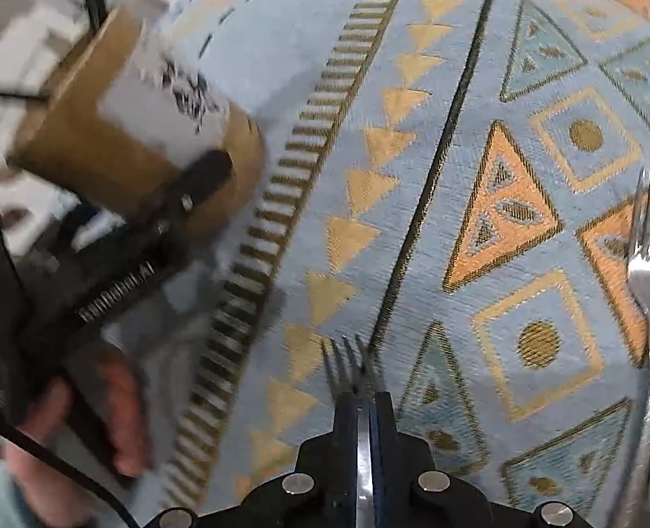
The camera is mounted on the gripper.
Compute the depth of point (200, 495) in camera coordinates. Measure in centimeters.
about 17.0 centimetres
Compute the depth of the patterned bench at pixel (414, 140) in camera coordinates. Measure in centimeters.
about 17.8 centimetres
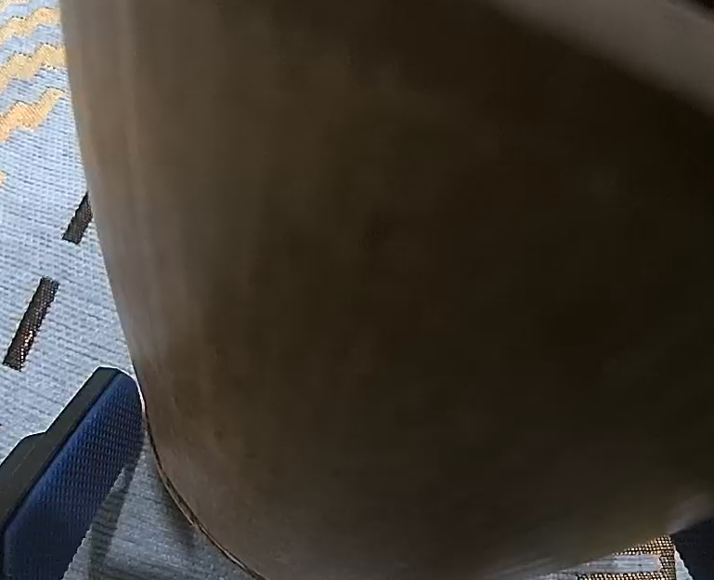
Compute the depth of point (78, 344) in camera coordinates. Measure in centimeters.
about 12.8 centimetres
Compute the depth of point (605, 565) in camera coordinates. Measure in centimeters.
about 11.7 centimetres
